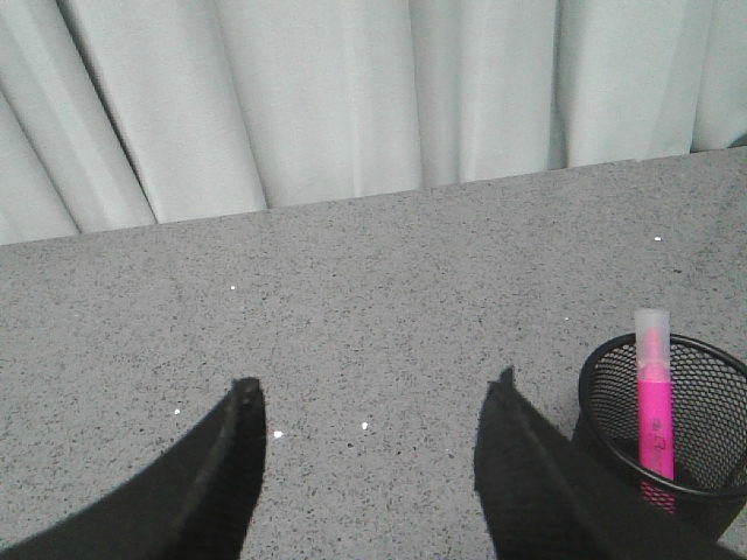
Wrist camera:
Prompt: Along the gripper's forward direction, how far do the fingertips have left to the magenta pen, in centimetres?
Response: Approx. 15.5 cm.

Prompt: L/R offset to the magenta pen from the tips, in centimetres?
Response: 13.8 cm to the right.

